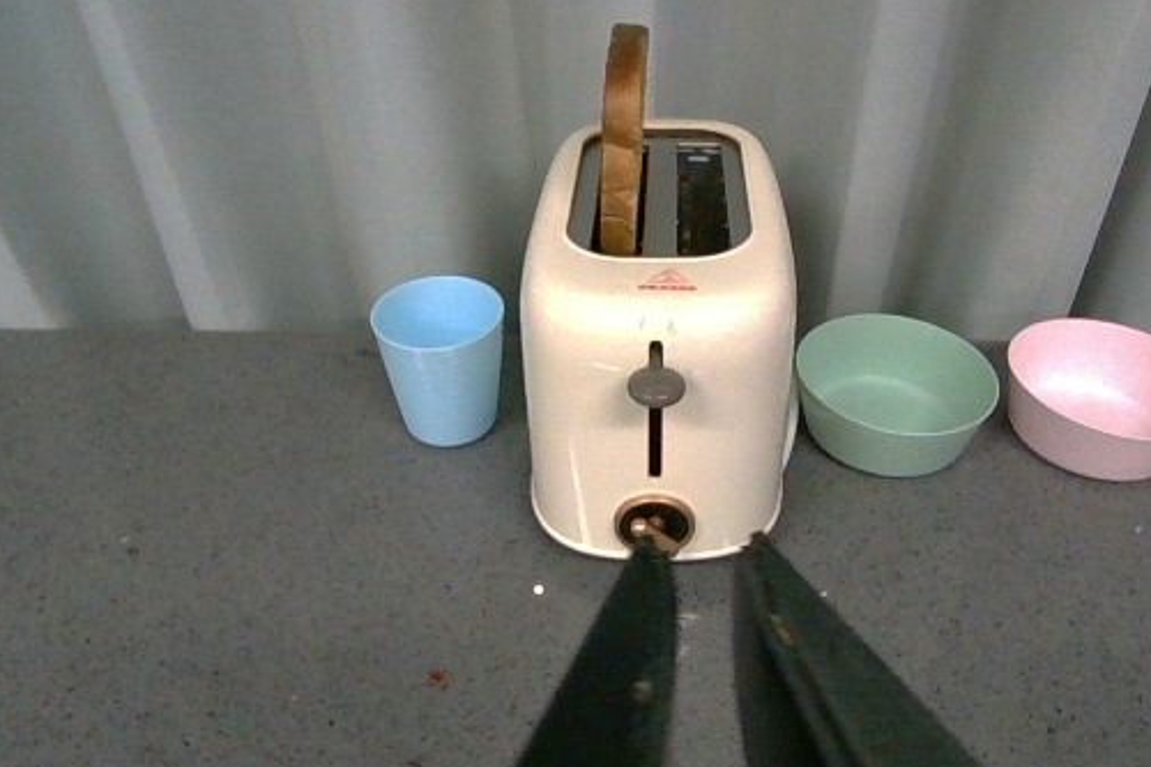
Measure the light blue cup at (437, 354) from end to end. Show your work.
True size ≈ 10.5 cm
Edge pixels: (437, 277), (437, 445)
Size in the image = 445 - 277 = 168 px
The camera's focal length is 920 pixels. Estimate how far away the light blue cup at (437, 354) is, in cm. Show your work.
Depth = focal length × true size / size in the image = 920 × 10.5 / 168 = 57.5 cm
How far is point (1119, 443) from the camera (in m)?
0.510
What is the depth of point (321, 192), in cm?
63.0
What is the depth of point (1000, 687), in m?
0.424
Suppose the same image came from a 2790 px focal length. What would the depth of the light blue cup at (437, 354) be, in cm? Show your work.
Depth = focal length × true size / size in the image = 2790 × 10.5 / 168 = 174.4 cm
